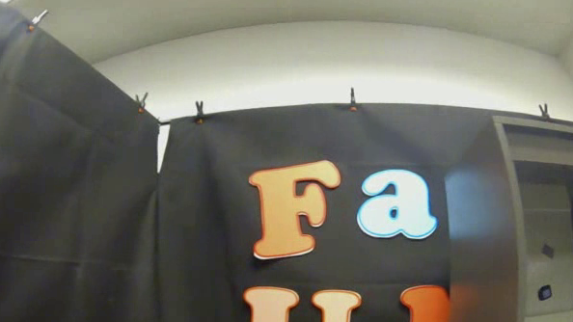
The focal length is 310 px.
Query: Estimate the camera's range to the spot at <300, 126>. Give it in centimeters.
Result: 112.0 cm
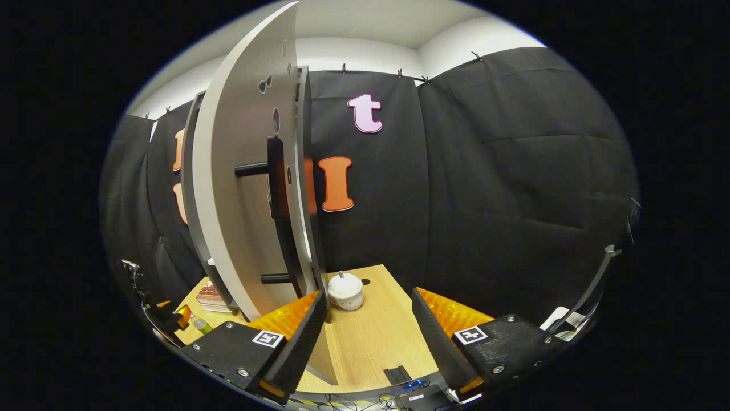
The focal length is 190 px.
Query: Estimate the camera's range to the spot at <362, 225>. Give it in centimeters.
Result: 49.8 cm
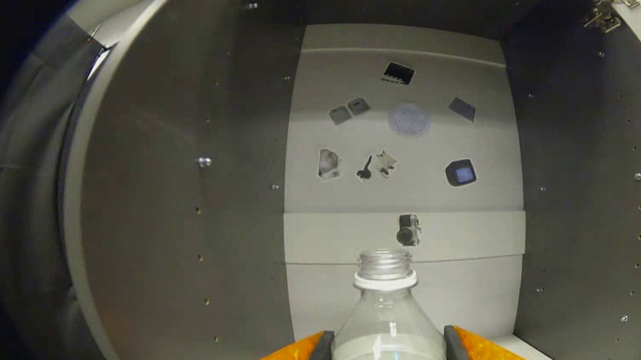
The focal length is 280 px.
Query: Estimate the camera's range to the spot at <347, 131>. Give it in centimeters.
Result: 37.7 cm
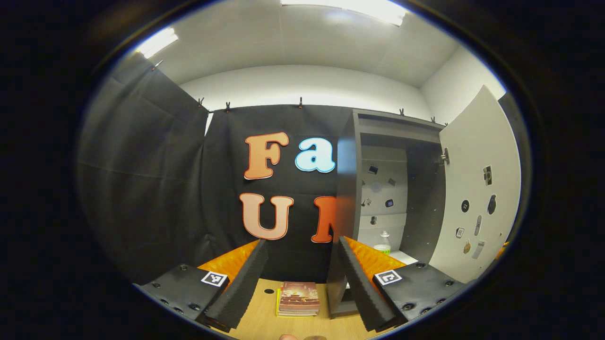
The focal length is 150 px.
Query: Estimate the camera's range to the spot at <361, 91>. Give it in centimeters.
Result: 149.5 cm
